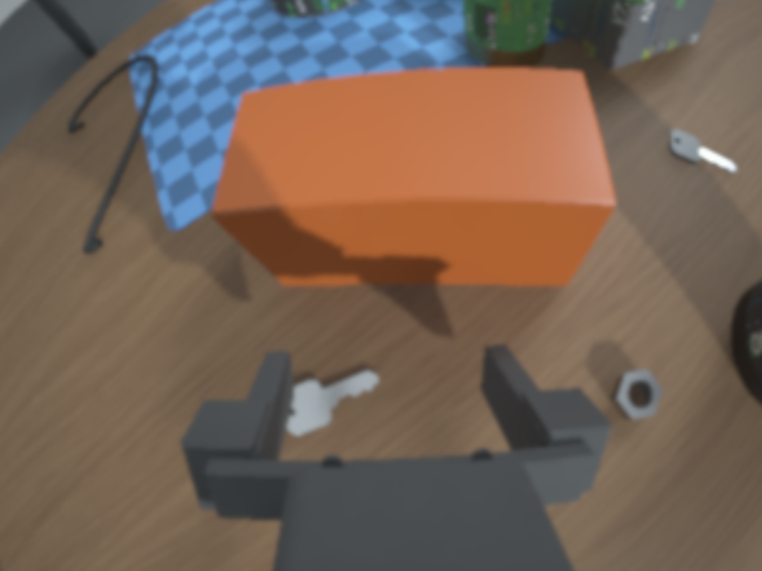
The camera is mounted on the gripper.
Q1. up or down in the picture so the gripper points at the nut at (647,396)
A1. Down

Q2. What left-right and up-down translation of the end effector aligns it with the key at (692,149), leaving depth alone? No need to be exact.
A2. 17 cm right, 10 cm up

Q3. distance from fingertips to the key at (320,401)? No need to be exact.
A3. ~4 cm

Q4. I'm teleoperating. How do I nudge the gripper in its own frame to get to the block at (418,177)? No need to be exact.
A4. 1 cm right, 7 cm up, 1 cm back

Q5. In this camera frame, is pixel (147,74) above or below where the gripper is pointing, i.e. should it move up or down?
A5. Up

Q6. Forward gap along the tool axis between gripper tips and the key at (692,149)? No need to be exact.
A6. ~6 cm

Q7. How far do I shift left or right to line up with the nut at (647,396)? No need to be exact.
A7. 11 cm right

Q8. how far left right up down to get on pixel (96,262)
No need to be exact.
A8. 18 cm left, 2 cm up

